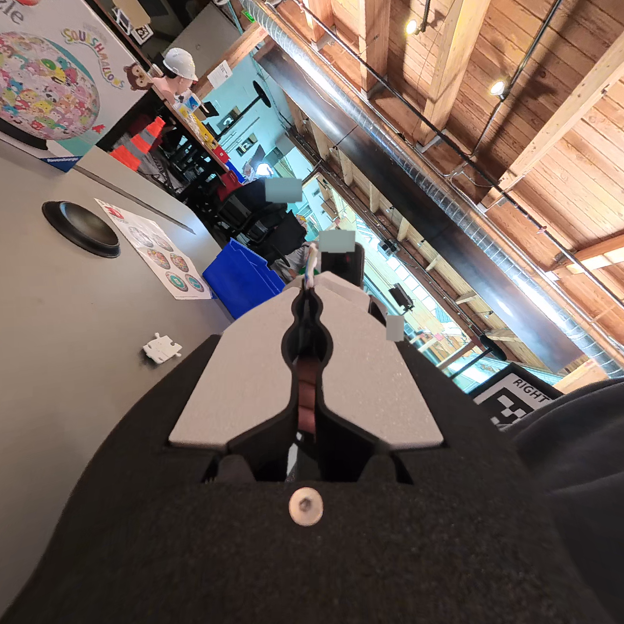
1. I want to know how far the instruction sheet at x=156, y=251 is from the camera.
About 0.498 m.
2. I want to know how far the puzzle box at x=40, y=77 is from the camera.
I'd say 0.327 m.
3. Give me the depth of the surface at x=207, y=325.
The camera is 0.467 m from the surface at x=207, y=325.
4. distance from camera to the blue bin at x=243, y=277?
Depth: 0.573 m.
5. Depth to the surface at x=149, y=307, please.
Roughly 0.366 m.
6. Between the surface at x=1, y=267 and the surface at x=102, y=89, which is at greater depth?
The surface at x=102, y=89 is further.
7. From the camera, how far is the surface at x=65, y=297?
Somewhere near 0.268 m.
